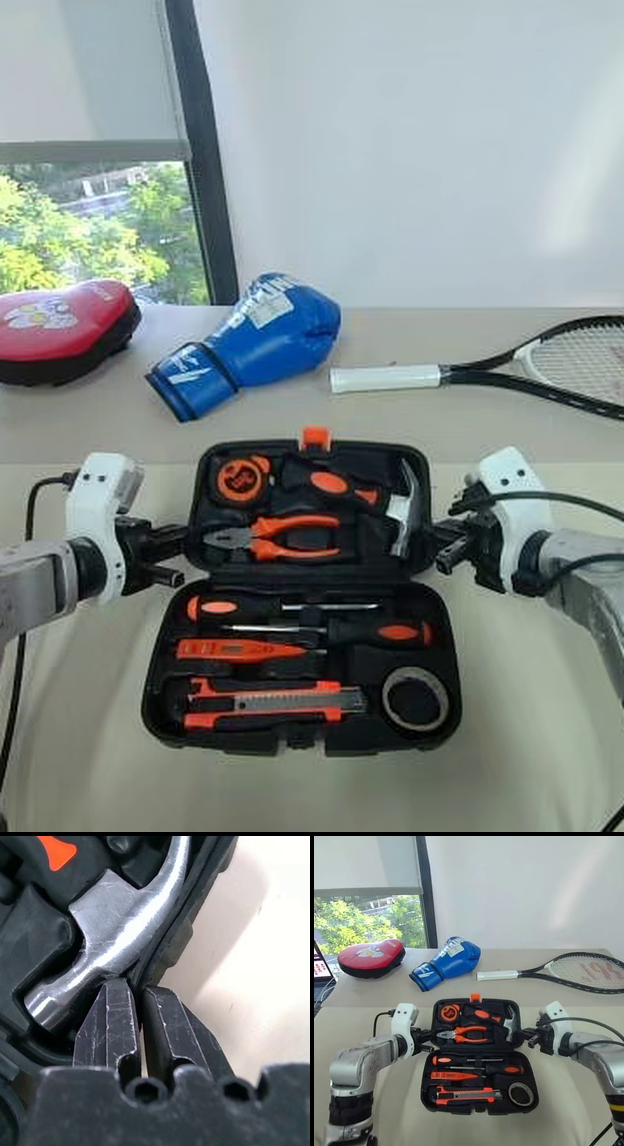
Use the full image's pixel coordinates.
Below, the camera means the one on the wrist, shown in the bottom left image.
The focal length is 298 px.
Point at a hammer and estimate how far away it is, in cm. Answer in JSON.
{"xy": [125, 922], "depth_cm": 10.6}
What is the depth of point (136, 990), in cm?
10.1
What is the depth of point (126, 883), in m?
0.108
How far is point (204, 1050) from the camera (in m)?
0.066
